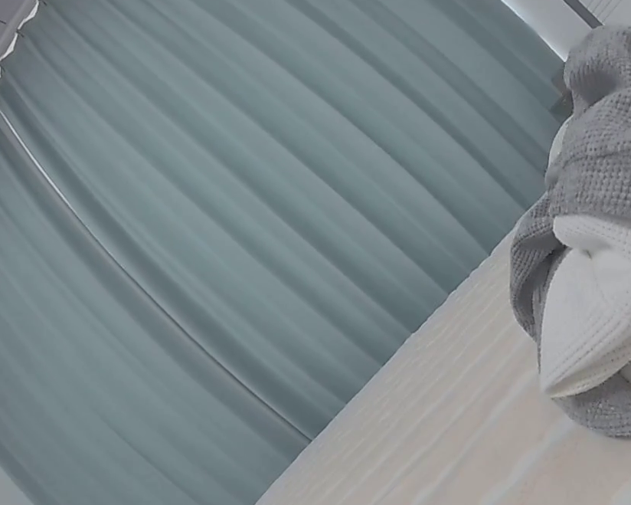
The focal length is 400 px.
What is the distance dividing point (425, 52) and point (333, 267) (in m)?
0.857

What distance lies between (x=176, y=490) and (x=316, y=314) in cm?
115.1

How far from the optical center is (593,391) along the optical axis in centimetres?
13.3

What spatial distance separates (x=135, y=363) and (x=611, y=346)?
1.938m

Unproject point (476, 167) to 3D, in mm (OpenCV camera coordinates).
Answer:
(552, -324, 1365)

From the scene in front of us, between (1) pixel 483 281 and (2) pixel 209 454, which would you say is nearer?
(1) pixel 483 281

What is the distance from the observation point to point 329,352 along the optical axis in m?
1.494

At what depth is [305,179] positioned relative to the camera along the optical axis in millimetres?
1511

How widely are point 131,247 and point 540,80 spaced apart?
171.6cm

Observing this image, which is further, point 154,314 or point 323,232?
point 154,314

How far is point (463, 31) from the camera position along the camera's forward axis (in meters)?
1.392

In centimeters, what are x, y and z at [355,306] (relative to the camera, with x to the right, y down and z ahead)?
(14.3, 19.5, 146.5)

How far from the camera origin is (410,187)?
1419mm

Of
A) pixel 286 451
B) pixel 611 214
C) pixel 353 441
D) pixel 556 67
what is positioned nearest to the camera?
pixel 611 214

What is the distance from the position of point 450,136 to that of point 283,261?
75.4cm

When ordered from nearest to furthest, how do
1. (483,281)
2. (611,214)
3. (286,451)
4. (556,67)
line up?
(611,214), (483,281), (556,67), (286,451)

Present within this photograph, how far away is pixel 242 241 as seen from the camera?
1582 millimetres

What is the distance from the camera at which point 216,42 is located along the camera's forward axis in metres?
1.588

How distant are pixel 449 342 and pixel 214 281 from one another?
1199mm

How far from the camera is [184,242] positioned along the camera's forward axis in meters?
1.642

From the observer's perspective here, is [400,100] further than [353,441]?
Yes

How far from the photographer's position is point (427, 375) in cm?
55.0

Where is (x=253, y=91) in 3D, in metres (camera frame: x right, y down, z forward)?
(-0.249, -0.596, 1.550)
